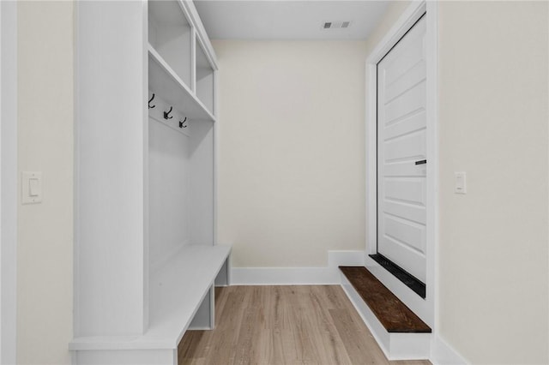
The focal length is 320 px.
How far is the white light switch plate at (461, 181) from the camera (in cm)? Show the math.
Endpoints: (460, 171), (460, 194)
Physical size ~ 11.0 cm
Size in the image = 194 - 171 = 23 px
Depth = focal length * physical size / size in the image = 320 * 11.0 / 23 = 153.0 cm
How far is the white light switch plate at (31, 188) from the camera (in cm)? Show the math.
Endpoints: (31, 171), (31, 203)
Physical size ~ 11.1 cm
Size in the image = 203 - 171 = 32 px
Depth = focal length * physical size / size in the image = 320 * 11.1 / 32 = 111.0 cm
